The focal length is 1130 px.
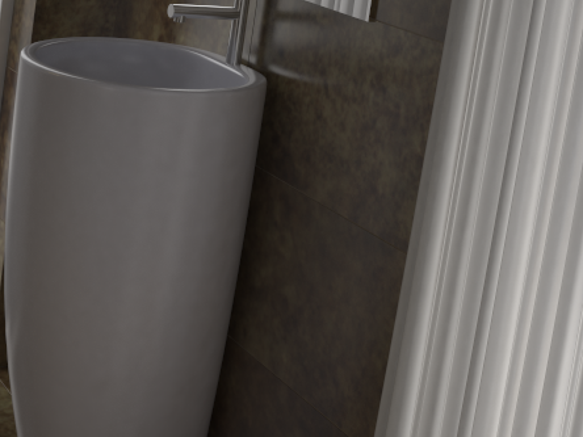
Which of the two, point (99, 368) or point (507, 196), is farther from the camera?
point (99, 368)

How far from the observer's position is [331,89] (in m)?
2.07

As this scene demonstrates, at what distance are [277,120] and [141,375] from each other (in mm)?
517

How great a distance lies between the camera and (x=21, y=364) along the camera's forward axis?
7.30 feet

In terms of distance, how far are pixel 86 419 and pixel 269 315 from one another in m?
0.37

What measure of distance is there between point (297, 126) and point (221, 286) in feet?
1.07

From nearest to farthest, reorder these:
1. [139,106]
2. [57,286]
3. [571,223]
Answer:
1. [571,223]
2. [139,106]
3. [57,286]

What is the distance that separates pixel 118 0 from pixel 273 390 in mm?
1059

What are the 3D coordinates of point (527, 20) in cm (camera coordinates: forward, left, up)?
(160, -34, 28)

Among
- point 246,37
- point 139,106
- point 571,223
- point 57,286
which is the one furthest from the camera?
point 246,37

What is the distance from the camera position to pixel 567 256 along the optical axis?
5.12 ft

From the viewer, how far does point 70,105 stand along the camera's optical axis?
2.00 m

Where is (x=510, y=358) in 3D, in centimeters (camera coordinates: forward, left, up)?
(172, -32, -20)

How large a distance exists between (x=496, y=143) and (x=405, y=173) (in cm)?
28

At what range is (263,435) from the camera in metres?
2.33

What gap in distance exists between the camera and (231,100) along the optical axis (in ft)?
6.73

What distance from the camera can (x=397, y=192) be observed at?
1929 millimetres

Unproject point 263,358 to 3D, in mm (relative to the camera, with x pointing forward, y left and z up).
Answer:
(2313, 49, -260)

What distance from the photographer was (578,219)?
1.54 m

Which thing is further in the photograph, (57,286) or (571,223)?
(57,286)

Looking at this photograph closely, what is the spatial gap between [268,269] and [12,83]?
3.05 ft

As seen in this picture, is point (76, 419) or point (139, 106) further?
point (76, 419)

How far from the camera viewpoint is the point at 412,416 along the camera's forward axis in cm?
190
